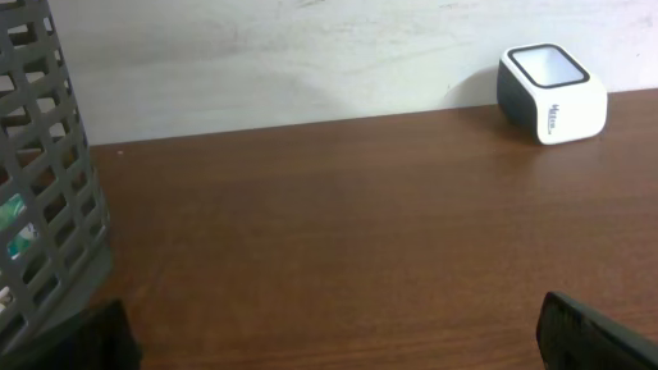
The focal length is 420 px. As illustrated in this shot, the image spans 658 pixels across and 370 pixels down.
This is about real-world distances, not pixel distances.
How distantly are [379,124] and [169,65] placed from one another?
31.4cm

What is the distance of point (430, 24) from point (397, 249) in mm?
338

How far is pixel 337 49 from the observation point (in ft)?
1.888

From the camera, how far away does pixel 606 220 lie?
36.8 centimetres

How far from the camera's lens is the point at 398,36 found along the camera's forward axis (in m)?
0.563

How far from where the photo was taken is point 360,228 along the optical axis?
15.82 inches

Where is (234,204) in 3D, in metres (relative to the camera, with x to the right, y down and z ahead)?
(-0.104, 0.021, 0.466)

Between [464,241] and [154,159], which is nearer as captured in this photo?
[464,241]

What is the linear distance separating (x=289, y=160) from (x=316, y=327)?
0.269m

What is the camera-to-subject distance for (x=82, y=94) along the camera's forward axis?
621 millimetres

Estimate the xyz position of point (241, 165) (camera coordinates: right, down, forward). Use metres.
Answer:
(-0.113, -0.025, 0.540)

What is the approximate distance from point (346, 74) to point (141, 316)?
0.408m

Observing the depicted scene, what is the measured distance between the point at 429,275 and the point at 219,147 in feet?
1.215

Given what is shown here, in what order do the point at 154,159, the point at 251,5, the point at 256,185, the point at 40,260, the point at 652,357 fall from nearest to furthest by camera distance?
the point at 652,357, the point at 40,260, the point at 256,185, the point at 251,5, the point at 154,159

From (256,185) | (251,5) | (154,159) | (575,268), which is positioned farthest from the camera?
(154,159)

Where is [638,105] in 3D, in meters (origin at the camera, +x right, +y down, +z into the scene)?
(0.423, -0.108, 0.551)

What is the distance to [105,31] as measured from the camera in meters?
0.571

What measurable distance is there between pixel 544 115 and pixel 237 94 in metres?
0.414

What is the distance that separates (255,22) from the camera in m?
0.560

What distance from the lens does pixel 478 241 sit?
0.366m

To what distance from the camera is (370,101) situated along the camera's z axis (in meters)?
0.617

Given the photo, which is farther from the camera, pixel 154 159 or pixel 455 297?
pixel 154 159

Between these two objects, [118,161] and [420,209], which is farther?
[118,161]
